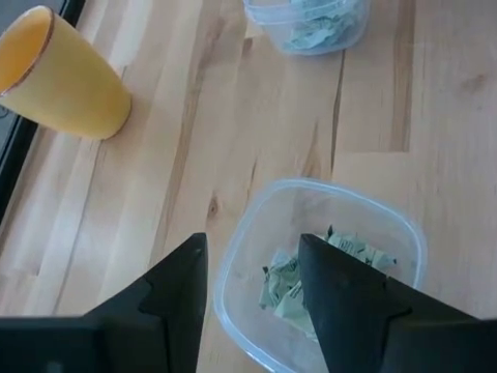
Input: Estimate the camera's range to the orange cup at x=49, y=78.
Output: 25.1 centimetres.
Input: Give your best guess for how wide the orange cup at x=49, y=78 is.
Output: 7.8 centimetres.
